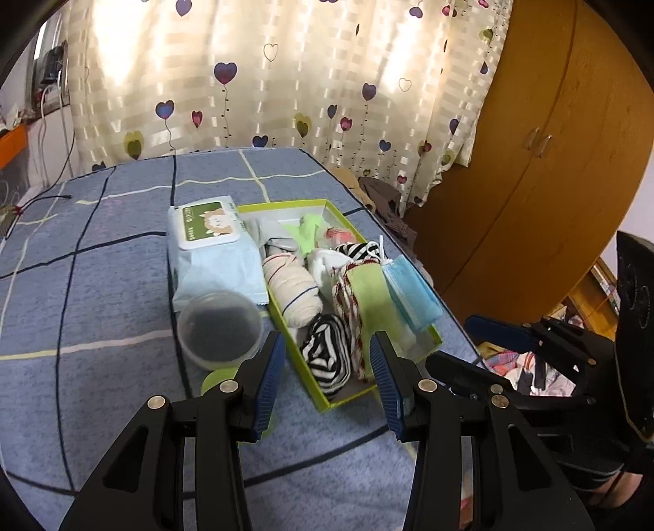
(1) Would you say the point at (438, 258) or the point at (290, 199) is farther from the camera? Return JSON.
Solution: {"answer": "point at (438, 258)"}
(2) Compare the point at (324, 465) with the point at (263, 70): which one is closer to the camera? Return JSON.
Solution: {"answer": "point at (324, 465)"}
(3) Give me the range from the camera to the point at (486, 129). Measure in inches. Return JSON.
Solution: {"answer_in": 27.6}
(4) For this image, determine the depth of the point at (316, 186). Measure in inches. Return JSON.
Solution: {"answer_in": 18.9}
